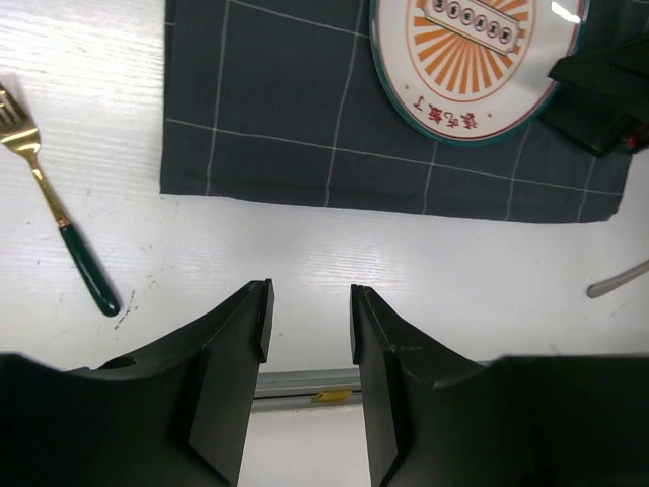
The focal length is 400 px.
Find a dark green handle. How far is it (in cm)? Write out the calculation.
Position in the image: (93, 276)
Opposite edges: (67, 225), (114, 316)
Apparent size = √((114 − 67)² + (316 − 225)²) = 102 px
Actual size ≈ 8.2 cm
Depth = focal length × actual size ÷ apparent size = 400 × 8.2 ÷ 102 = 32.2 cm
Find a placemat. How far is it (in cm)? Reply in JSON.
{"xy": [280, 116], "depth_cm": 31.3}
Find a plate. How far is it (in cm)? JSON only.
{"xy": [462, 65], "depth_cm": 34.1}
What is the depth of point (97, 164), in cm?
29.0
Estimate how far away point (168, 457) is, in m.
0.067
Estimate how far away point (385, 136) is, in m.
0.344
